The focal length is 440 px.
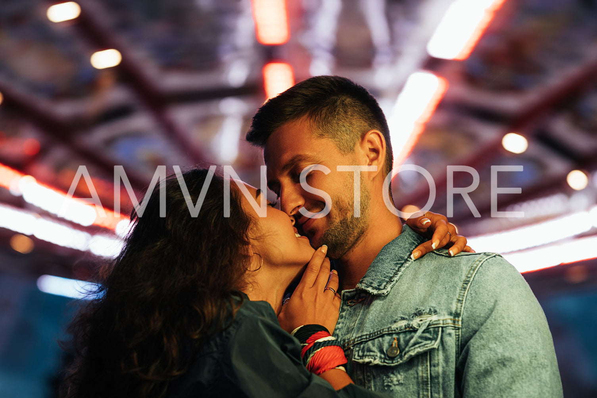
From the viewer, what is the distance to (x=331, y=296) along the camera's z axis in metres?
1.69

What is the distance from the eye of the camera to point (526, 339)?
1195 millimetres

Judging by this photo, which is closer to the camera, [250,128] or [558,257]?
[250,128]

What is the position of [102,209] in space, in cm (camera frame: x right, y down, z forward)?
(-406, 21, 902)

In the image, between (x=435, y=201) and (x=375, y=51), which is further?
(x=435, y=201)

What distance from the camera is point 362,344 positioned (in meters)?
1.47

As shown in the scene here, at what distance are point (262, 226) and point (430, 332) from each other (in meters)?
0.75

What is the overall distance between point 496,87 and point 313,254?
4194mm

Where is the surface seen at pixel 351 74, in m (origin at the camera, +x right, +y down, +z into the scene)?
(0.60, -1.42, 4.98)

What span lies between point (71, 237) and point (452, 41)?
8504mm

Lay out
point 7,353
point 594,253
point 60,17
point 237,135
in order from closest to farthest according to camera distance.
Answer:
point 60,17
point 237,135
point 594,253
point 7,353

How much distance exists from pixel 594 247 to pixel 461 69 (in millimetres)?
6186

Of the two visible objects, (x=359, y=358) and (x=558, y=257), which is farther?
(x=558, y=257)

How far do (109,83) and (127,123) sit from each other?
1.00 meters

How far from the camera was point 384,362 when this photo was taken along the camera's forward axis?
137 cm

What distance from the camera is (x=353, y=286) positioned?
1.83m

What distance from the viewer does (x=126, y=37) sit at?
4.33m

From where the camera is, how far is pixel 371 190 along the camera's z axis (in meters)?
1.88

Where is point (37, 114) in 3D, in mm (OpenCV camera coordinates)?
(-3434, -1117, 5734)

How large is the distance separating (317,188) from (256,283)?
1.48ft

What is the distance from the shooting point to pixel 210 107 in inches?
220

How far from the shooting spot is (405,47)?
446 cm

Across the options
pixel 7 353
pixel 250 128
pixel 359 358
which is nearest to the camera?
pixel 359 358
